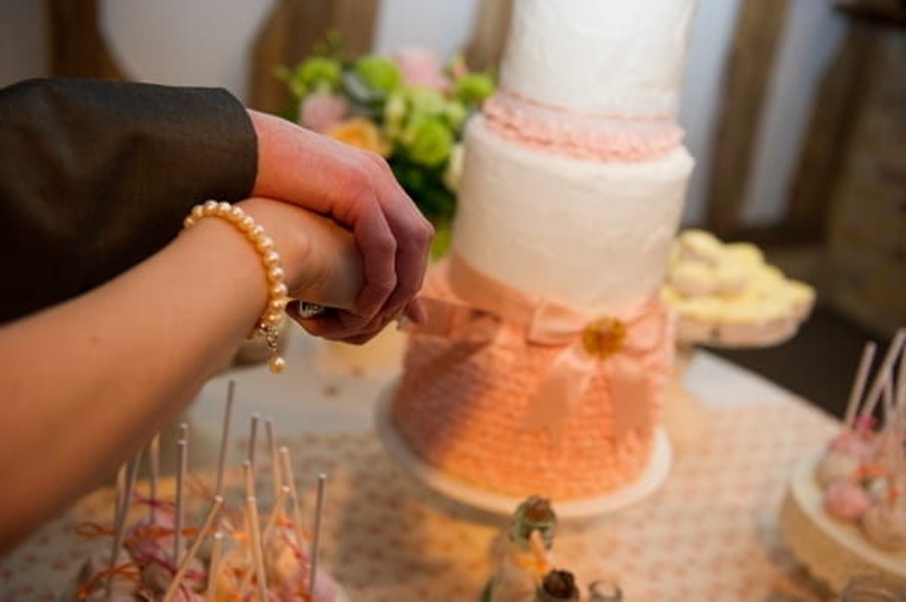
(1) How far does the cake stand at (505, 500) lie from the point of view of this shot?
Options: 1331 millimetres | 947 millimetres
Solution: 1331 millimetres
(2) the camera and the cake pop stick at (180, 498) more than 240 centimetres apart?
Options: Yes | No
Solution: No
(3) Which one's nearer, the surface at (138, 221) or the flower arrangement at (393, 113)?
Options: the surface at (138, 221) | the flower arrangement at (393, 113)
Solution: the surface at (138, 221)
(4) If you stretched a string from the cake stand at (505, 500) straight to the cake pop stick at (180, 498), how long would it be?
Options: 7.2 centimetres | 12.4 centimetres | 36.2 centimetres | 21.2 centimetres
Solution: 36.2 centimetres
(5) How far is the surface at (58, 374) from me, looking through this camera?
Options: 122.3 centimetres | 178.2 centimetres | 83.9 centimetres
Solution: 83.9 centimetres
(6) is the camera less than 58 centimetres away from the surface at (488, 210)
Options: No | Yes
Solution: No
